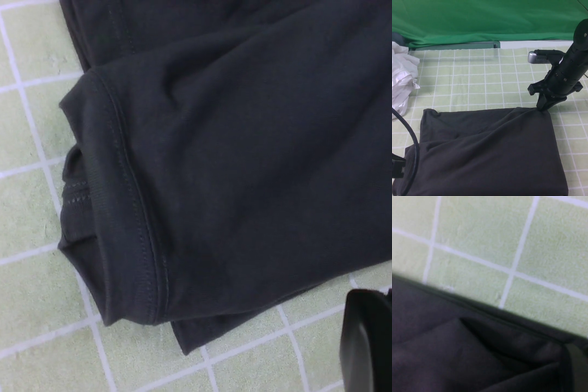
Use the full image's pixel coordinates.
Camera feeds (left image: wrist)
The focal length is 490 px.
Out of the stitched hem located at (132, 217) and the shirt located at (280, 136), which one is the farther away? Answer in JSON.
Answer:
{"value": "shirt"}
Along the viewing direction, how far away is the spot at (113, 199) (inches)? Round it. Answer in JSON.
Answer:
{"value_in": 9}
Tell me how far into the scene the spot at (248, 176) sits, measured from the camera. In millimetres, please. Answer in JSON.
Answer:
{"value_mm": 252}
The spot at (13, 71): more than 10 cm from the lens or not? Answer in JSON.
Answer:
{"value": true}
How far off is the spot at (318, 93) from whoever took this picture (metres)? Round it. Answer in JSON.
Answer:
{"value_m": 0.27}
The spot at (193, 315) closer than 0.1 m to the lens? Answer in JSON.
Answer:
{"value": false}
